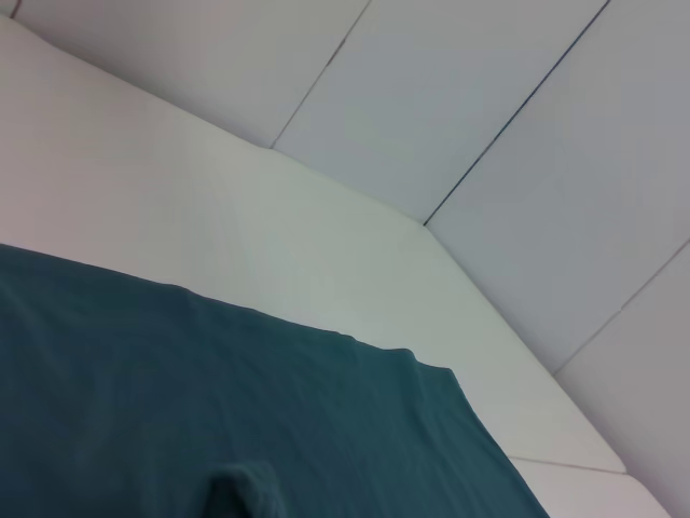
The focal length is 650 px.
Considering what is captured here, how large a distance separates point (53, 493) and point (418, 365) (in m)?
0.434

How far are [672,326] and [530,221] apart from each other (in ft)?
0.931

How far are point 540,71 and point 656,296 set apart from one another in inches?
17.09

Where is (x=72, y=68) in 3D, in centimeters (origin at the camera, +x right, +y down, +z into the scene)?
(-31.2, -22.9, 78.1)

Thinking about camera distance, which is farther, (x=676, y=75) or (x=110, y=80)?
(x=676, y=75)

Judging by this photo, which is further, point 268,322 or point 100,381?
point 268,322

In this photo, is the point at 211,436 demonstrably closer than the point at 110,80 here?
Yes

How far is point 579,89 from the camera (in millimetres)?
1094

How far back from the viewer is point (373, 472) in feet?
1.630

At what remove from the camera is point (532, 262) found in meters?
1.100

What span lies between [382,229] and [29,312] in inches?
27.84

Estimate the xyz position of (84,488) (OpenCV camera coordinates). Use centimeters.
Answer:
(-12.6, 11.2, 33.0)

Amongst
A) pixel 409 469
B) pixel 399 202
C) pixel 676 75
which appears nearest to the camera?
pixel 409 469

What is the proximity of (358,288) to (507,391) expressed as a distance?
23.3 centimetres

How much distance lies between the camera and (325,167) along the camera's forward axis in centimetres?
108.1

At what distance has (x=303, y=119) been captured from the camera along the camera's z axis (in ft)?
3.303

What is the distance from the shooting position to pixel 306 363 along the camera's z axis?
562mm

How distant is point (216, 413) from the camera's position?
1.433 feet

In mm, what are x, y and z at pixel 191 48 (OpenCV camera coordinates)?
(-192, -283, 868)

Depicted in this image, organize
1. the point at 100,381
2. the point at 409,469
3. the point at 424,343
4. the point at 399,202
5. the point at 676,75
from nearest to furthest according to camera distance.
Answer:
the point at 100,381 < the point at 409,469 < the point at 424,343 < the point at 676,75 < the point at 399,202

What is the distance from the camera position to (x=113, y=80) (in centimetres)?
83.7

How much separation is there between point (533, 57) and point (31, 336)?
3.150 ft

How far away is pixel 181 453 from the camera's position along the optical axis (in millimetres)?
389
